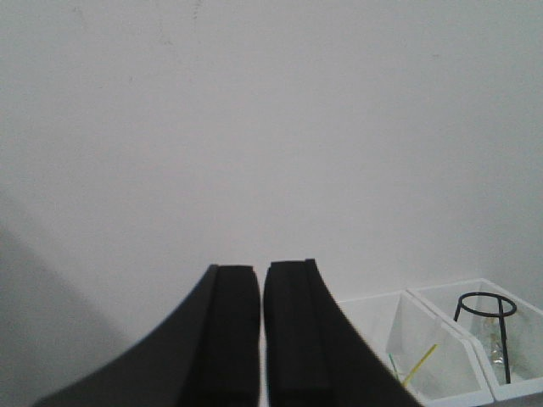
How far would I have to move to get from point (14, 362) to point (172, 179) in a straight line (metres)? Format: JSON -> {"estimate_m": 0.387}
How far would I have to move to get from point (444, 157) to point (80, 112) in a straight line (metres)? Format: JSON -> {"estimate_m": 0.614}
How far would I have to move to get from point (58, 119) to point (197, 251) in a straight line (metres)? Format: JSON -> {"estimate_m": 0.297}
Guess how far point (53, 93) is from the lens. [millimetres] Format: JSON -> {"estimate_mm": 626}
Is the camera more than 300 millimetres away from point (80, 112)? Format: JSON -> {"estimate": true}
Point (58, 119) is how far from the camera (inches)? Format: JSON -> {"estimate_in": 24.9}
